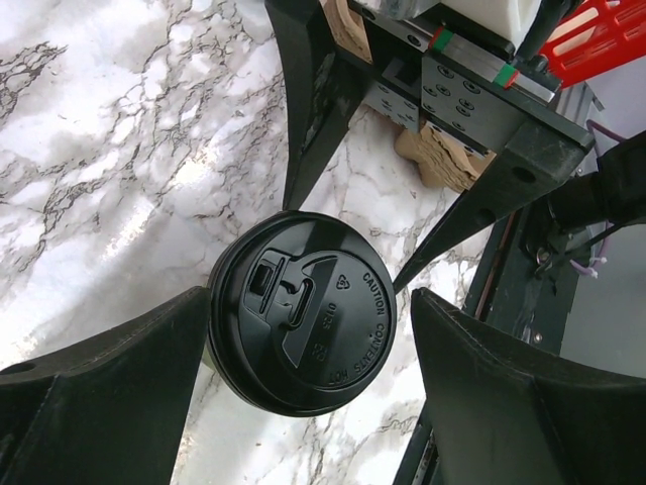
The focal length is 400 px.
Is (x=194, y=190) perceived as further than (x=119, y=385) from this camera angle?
Yes

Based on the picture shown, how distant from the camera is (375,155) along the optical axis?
0.38 m

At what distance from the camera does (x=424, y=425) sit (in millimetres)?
340

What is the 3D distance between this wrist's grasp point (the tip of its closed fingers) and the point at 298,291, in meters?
0.02

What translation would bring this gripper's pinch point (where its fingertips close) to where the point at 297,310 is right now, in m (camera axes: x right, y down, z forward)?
(-0.005, 0.007, 0.013)

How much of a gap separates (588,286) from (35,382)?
620 mm

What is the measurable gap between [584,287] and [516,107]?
504 millimetres

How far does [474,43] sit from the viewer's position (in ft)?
0.42

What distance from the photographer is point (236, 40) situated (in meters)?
0.32

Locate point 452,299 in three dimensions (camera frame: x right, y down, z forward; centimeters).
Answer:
(12.6, 5.2, 39.1)

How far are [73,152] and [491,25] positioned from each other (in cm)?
23.9

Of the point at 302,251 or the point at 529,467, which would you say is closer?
the point at 529,467

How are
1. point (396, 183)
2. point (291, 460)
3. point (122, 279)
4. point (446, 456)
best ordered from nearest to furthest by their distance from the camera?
point (446, 456)
point (122, 279)
point (291, 460)
point (396, 183)

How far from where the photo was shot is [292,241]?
0.546 ft

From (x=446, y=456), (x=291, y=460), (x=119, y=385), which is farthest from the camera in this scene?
(x=291, y=460)

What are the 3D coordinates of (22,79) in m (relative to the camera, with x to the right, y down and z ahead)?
(-0.182, -0.101, 0.235)

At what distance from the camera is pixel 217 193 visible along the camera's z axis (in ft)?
0.93

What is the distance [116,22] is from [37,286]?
0.19 meters

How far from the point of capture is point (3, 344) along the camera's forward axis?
204mm

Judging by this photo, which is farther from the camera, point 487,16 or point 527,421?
point 487,16

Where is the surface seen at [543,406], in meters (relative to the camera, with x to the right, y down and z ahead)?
(0.034, 0.025, 0.061)

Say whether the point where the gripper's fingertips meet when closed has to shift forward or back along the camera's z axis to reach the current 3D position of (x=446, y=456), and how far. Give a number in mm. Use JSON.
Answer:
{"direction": "back", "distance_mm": 39}

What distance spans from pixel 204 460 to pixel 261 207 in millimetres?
174

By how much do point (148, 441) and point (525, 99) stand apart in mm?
145

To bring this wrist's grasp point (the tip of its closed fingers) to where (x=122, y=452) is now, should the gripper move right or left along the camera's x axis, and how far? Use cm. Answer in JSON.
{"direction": "left", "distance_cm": 3.9}

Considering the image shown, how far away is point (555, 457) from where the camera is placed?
0.06 m

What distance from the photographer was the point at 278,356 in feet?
0.50
